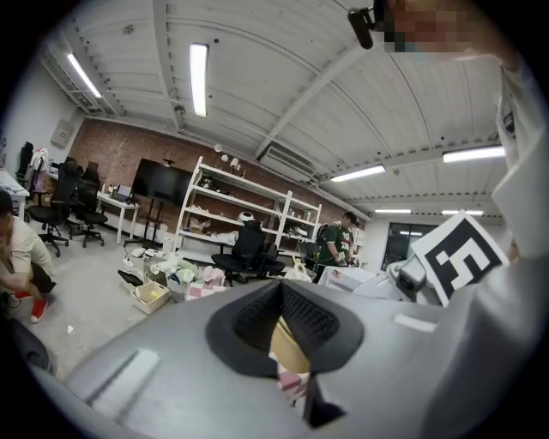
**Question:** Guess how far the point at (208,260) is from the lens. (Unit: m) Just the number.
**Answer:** 2.18

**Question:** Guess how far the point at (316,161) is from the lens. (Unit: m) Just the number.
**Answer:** 2.77

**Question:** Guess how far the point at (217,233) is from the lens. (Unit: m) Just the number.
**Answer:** 2.62

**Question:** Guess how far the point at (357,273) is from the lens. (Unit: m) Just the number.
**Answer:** 1.32

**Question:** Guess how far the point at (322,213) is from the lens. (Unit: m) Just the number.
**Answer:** 4.01

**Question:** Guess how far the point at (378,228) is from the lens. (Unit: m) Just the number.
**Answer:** 4.70

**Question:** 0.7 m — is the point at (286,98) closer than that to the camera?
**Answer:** No.

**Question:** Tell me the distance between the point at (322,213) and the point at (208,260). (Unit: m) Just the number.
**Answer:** 3.41

